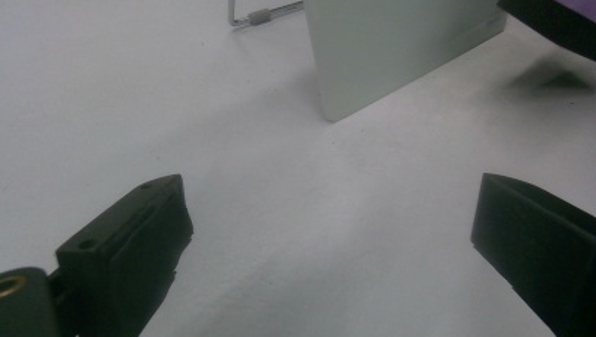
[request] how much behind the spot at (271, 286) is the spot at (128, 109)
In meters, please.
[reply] Approximately 0.072m
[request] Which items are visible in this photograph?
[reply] Gripper jaws, white surface, pale grey panel, metal rod, black and purple object
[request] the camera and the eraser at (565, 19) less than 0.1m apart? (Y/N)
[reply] N
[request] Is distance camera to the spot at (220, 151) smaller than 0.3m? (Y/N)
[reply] Y
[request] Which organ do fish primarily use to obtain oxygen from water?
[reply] Their gills
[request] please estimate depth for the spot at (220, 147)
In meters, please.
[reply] Approximately 0.183m
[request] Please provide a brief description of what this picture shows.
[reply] The picture shows a white surface seen between two dark gripper jaws, with a pale grey upright panel, a bent metal rod and part of a black and purple object near the top edge.
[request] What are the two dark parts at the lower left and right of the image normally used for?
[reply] Grasping and holding objects
